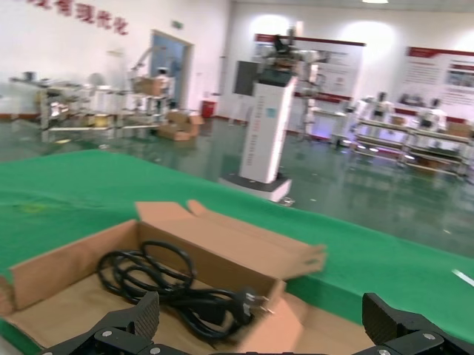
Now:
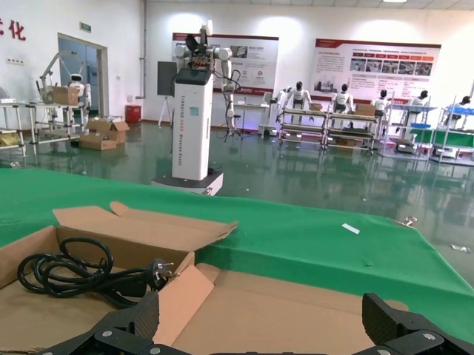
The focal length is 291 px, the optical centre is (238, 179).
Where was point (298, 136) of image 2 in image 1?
[373, 150]
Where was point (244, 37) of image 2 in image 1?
[327, 41]
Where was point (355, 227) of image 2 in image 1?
[470, 277]
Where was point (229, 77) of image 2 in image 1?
[311, 81]
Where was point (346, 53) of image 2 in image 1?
[442, 64]
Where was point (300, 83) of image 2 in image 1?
[383, 94]
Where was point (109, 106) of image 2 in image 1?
[187, 100]
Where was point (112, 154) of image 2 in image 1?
[184, 146]
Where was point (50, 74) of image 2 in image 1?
[142, 66]
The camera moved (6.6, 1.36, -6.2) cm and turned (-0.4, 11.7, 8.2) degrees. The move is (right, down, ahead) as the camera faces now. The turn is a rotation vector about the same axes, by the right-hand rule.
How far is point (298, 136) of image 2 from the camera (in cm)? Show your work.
In image 1: (373, 150)
Lens distortion: small
With the camera's turn undone = (373, 150) rotated by (0.4, -11.7, -8.2) degrees = (301, 136)
Disparity in x = 301 - 298 = 3 px, too small to triangulate
Estimated depth ≈ 607.6 cm
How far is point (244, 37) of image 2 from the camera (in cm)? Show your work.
In image 1: (327, 41)
Lens distortion: small
With the camera's turn undone = (327, 41) rotated by (0.4, -11.7, -8.2) degrees = (246, 36)
Disparity in x = 246 - 244 = 2 px, too small to triangulate
Estimated depth ≈ 609.6 cm
